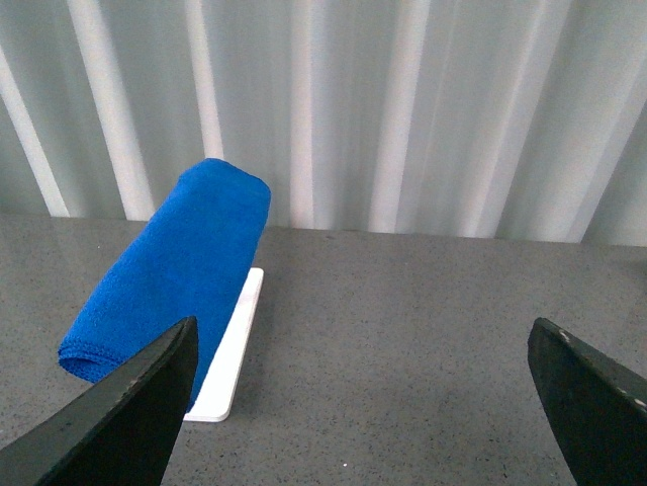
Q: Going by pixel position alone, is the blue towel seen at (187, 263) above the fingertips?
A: Yes
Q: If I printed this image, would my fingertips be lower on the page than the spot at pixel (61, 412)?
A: No
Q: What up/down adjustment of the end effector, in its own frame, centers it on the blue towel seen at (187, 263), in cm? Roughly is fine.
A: Down: 12 cm
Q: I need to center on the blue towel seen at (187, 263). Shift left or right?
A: Left
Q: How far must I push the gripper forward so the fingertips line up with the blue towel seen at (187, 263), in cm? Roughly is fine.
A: 22 cm
